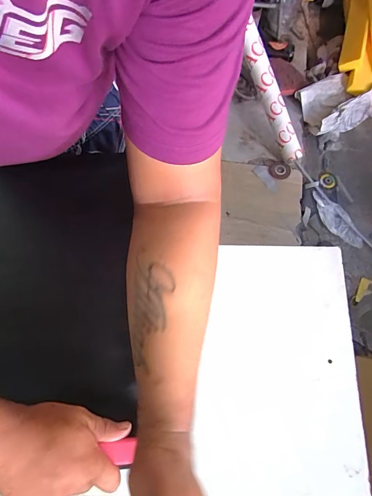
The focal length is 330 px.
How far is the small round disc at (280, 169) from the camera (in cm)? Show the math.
Endpoints: (267, 170), (291, 170)
Physical span ≈ 10.8 cm
Span in the image = 291 - 267 = 24 px
Depth = focal length · physical span / span in the image = 330 · 10.8 / 24 = 148.5 cm
